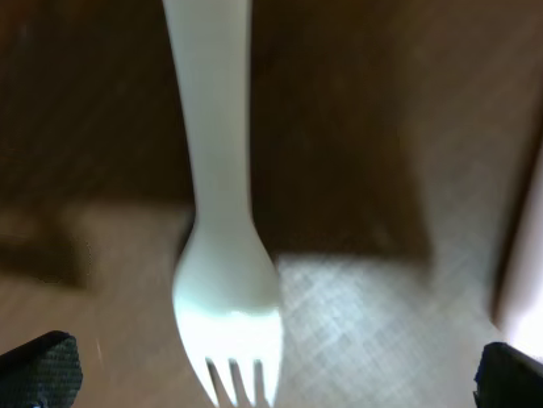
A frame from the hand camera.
end effector tip to the white plastic fork located at (228,291) distance: 1.0 in
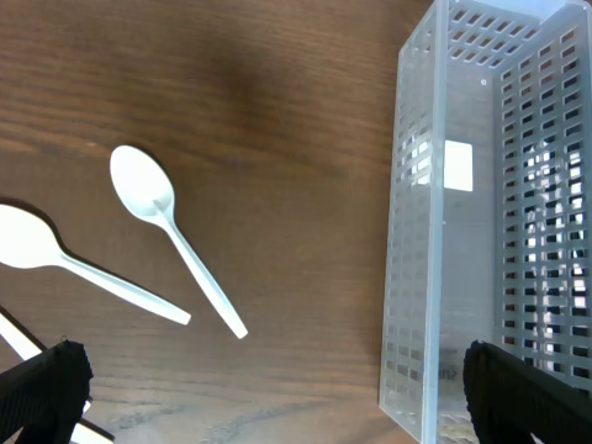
end effector tip to the white spoon located at (141,183) distance: 9.5 in
